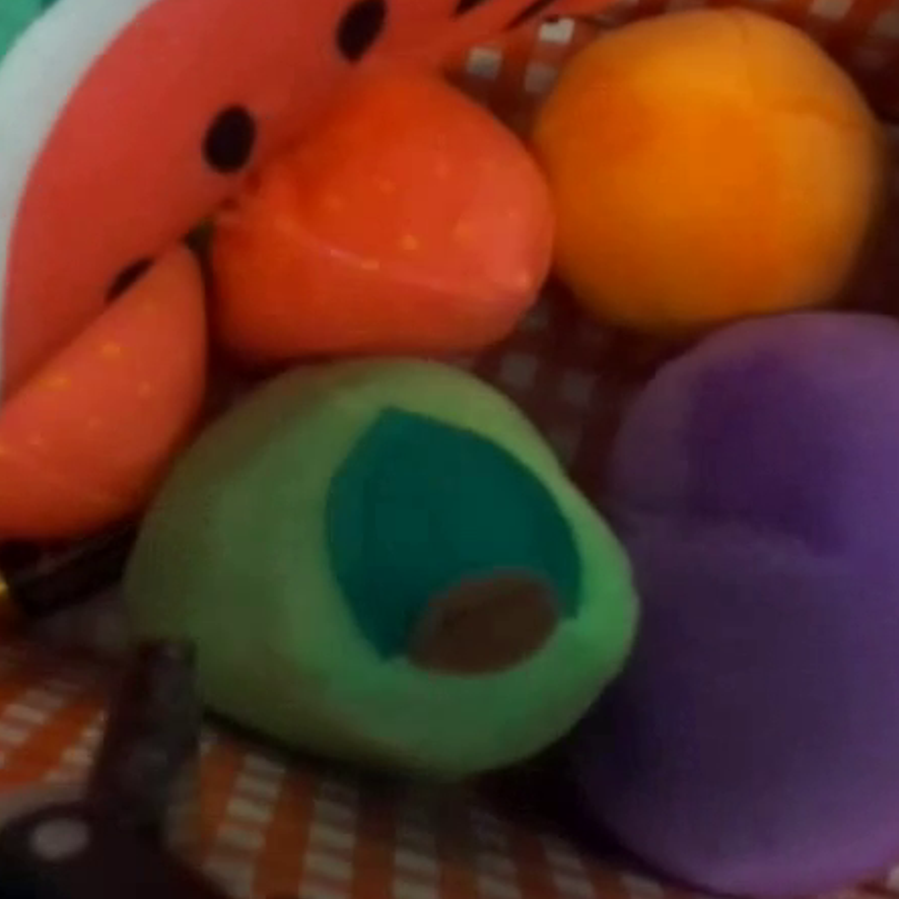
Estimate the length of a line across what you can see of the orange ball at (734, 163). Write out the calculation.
True span ~ 5.0 cm
Edge pixels: (551, 198), (882, 135)
Span in pixels = sqrt((882 - 551)**2 + (198 - 135)**2) = 337 px
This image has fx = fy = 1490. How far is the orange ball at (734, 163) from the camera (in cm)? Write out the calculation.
Distance from the camera = focal length * true span / span in pixels = 1490 * 5.0 / 337 = 22.1 cm
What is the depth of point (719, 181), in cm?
21.5
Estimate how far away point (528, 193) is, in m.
0.21
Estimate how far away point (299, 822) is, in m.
0.18
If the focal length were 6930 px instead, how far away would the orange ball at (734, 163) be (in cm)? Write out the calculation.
Distance from the camera = focal length * true span / span in pixels = 6930 * 5.0 / 337 = 102.8 cm
